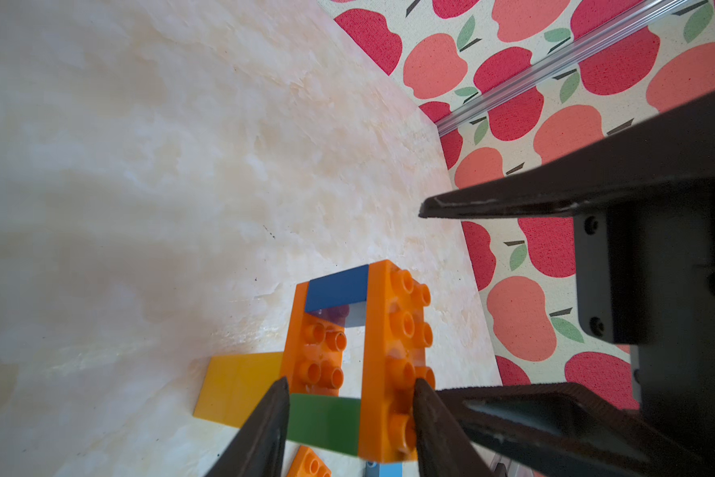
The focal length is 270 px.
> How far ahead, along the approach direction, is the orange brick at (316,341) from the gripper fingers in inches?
0.7 in
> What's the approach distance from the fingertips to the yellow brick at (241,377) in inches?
1.4 in
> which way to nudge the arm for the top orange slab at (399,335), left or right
Right
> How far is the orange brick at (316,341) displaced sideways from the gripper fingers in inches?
0.5 in left
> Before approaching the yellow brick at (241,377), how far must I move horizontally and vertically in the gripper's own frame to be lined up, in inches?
2.3 in left; 1.6 in down
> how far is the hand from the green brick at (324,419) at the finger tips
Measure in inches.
0.5 in
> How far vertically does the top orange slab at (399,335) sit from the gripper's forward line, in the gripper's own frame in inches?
0.8 in up
